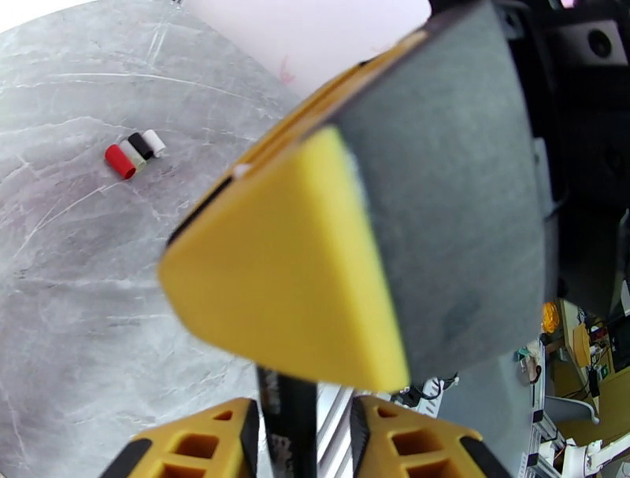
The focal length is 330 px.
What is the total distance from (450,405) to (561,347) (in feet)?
5.056

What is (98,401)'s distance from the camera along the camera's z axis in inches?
7.31

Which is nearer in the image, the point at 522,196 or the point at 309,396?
the point at 522,196

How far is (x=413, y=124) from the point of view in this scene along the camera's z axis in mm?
30

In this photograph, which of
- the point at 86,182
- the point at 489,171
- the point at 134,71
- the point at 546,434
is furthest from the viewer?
the point at 546,434

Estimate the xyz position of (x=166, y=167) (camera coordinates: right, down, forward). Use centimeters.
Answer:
(-15.0, -8.5, 31.8)

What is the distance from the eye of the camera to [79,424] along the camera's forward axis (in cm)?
16.7

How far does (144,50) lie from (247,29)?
0.827 feet

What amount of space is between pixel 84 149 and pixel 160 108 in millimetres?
118

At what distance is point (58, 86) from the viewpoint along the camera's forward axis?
268 mm

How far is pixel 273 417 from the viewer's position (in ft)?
0.246

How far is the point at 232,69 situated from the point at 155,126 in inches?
8.29

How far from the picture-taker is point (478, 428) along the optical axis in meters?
0.404

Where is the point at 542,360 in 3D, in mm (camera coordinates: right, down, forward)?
(606, 291, 642)

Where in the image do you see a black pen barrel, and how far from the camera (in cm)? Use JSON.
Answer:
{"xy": [287, 429], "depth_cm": 7.5}

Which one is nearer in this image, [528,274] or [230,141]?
[528,274]

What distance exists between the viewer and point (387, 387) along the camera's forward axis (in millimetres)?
39

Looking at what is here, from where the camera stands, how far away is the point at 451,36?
2.9 cm
